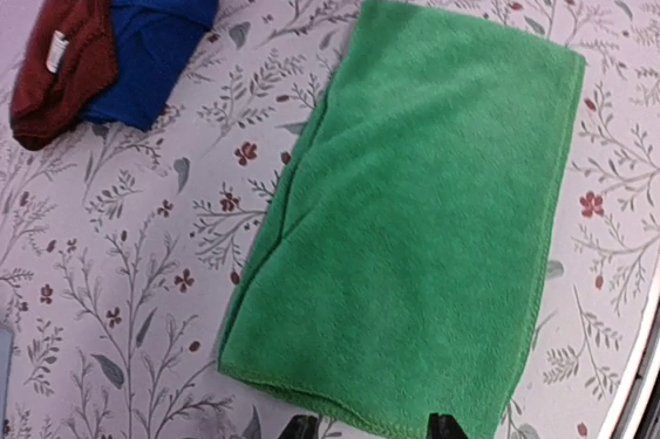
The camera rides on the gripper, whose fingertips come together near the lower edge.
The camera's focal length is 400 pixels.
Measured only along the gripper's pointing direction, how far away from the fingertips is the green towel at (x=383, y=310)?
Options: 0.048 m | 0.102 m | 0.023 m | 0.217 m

0.102 m

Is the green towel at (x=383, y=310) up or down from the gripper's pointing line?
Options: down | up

down

